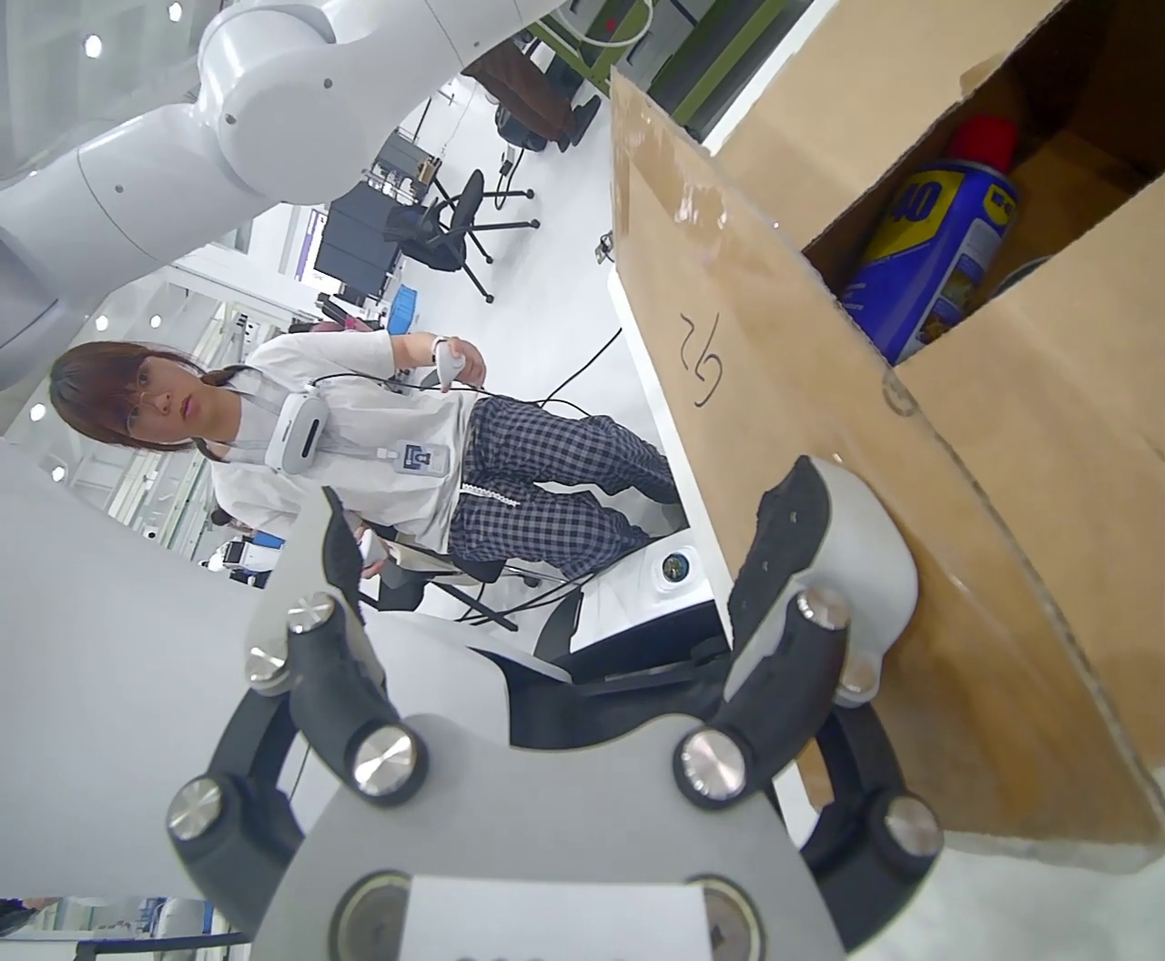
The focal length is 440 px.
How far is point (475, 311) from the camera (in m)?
2.974
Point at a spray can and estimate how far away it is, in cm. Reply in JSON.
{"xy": [936, 241], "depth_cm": 21.0}
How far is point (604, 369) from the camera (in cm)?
161.8
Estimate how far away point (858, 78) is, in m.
0.159
